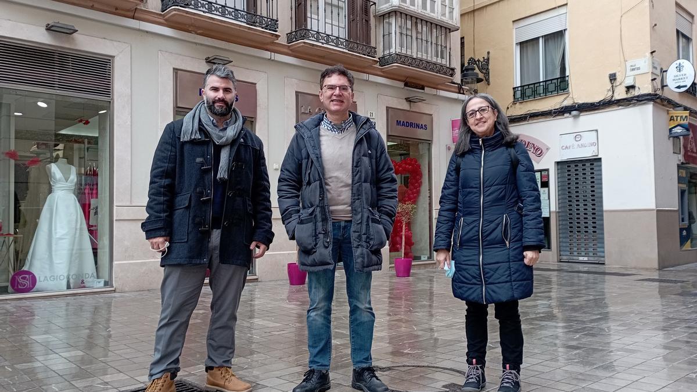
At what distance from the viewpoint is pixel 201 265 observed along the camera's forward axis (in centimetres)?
387

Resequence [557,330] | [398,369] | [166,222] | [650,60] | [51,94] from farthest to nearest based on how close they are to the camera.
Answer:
[650,60] → [51,94] → [557,330] → [398,369] → [166,222]

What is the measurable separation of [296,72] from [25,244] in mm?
6032

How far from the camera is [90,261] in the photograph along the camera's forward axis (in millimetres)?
9469

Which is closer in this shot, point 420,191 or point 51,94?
point 51,94

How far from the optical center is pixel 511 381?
12.8ft

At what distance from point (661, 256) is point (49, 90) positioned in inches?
527

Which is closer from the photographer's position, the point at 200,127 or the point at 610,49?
the point at 200,127

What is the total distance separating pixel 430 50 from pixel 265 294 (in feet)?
27.4

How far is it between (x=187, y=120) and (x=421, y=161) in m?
11.4

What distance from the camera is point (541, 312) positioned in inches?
293

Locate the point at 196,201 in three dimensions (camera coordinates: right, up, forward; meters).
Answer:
(-1.00, -0.04, 3.81)

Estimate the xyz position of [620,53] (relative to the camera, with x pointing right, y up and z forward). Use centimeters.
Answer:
(686, 360, 1468)

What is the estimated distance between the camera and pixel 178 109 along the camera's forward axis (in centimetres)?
1038

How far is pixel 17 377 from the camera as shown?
437 cm

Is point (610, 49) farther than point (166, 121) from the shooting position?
Yes

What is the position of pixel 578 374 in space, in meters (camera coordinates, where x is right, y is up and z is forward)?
(1.75, -1.36, 4.43)

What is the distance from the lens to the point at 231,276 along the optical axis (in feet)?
13.2

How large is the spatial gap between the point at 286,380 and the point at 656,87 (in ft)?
44.0

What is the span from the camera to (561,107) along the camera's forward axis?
15.9 meters

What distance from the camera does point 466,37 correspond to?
1838cm

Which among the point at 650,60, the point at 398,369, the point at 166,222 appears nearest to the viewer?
the point at 166,222

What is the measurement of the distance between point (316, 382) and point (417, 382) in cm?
79
